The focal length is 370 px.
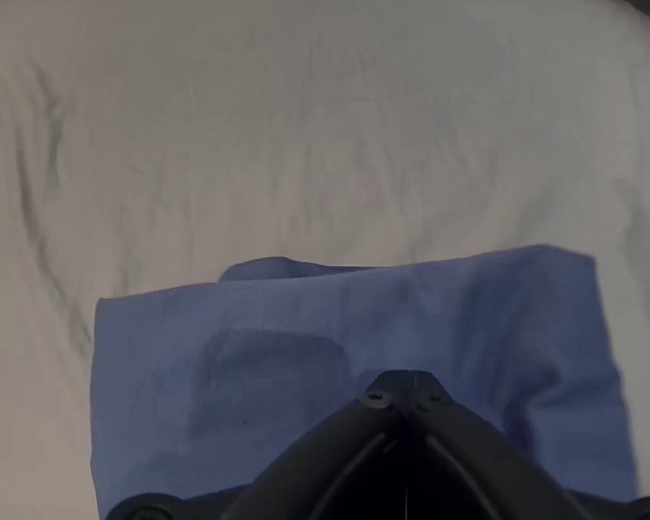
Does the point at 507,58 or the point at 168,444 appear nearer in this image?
the point at 168,444

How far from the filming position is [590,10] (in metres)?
0.46

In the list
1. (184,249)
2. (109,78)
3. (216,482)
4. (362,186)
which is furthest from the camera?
(109,78)

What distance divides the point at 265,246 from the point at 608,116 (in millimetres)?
360

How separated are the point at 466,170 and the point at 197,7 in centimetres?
35.3

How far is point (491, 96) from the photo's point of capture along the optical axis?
0.28 metres

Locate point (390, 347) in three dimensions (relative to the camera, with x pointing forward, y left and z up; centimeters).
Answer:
(14.5, -2.5, -3.6)

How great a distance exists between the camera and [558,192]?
0.734 ft

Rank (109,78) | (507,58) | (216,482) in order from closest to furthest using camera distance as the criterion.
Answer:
(216,482) → (109,78) → (507,58)

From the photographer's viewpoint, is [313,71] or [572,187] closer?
[572,187]

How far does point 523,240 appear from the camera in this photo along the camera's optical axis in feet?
0.67

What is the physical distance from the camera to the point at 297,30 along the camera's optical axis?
316 millimetres

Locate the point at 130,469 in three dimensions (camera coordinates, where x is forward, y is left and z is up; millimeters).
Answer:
(126, 84, -86)

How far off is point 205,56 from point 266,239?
20.4 cm

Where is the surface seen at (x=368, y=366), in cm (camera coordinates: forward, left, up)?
(14.3, -1.6, -4.2)

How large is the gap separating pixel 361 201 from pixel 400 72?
0.15 meters

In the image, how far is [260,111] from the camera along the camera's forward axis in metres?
0.26

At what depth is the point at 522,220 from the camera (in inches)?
8.34

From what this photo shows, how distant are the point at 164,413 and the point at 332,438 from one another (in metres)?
0.09

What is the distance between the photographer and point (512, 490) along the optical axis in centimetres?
5.3

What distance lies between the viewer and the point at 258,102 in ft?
0.85

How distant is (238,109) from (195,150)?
0.05 meters
